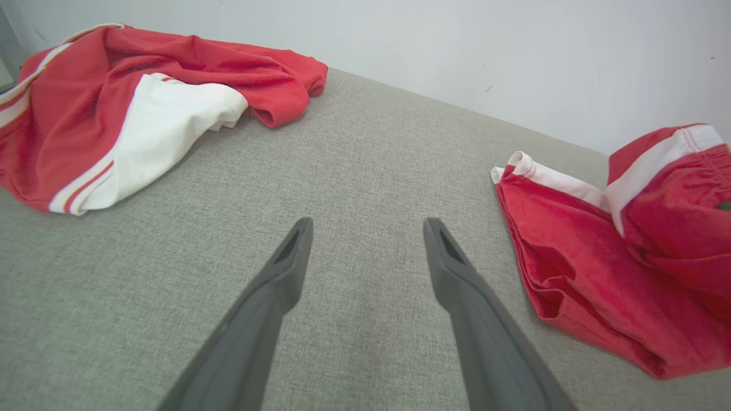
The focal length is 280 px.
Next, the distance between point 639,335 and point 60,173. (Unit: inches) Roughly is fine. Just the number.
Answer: 14
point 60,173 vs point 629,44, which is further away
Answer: point 629,44
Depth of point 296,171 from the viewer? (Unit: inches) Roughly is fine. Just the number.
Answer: 8
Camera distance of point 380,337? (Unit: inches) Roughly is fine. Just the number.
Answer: 6
